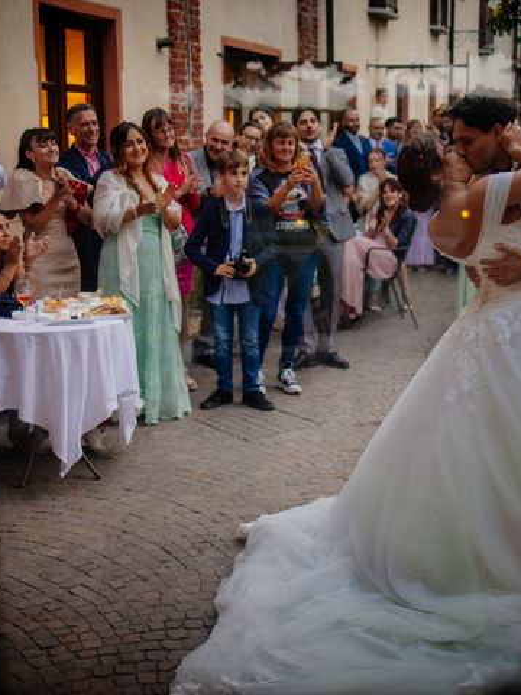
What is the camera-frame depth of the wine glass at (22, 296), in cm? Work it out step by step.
Edges: (26, 275), (21, 319)
Actual size across the line of sight ≈ 24.0 cm
Size in the image = √((26 − 21)² + (319 − 275)²) = 44 px
Focal length ≈ 930 px
Depth = focal length × actual size ÷ size in the image = 930 × 24.0 ÷ 44 = 507.3 cm
